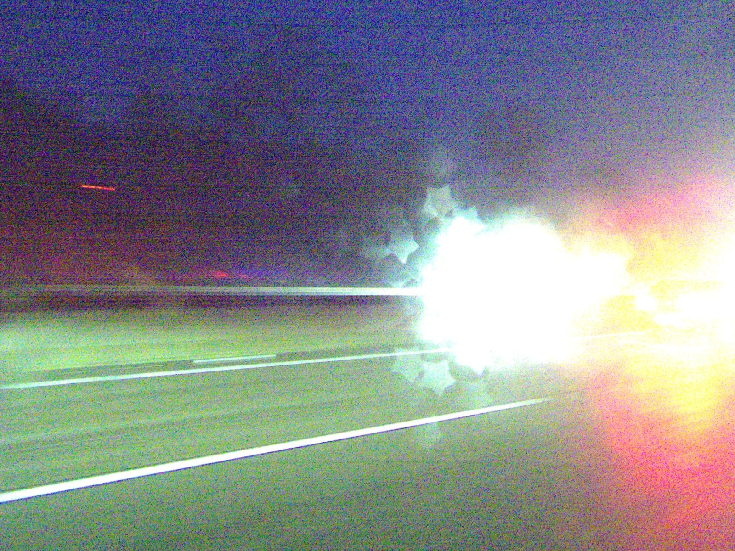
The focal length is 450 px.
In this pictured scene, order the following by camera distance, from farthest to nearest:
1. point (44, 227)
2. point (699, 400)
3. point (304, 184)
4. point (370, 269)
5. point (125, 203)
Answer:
point (370, 269) → point (304, 184) → point (125, 203) → point (44, 227) → point (699, 400)

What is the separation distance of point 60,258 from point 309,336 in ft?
88.3

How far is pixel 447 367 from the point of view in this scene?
780 cm

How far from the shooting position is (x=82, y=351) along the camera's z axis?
775 cm

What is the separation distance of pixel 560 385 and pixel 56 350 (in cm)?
806

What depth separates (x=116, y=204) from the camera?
3698 cm

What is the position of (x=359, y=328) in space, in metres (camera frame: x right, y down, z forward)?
(-0.19, 1.17, 10.53)

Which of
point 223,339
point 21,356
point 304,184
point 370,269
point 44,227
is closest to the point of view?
point 21,356

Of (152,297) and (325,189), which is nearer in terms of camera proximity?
(152,297)

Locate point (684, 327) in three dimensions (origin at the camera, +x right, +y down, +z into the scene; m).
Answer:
(7.26, 1.14, 10.20)

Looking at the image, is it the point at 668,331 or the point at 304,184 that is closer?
the point at 668,331

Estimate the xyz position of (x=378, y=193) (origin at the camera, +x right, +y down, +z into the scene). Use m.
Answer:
(1.15, -8.20, 47.46)

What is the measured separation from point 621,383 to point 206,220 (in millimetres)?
40287

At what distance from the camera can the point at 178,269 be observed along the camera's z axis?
110 feet

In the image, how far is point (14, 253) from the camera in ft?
94.3

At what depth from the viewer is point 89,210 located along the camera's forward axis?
1378 inches

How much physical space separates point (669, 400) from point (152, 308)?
8.37 metres

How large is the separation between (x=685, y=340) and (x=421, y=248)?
40918 mm

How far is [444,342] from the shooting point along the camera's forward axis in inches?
415

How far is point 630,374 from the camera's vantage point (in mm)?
7337

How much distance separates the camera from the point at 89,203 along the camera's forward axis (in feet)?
115

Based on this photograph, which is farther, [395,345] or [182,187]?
[182,187]

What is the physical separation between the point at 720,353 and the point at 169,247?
3337 cm
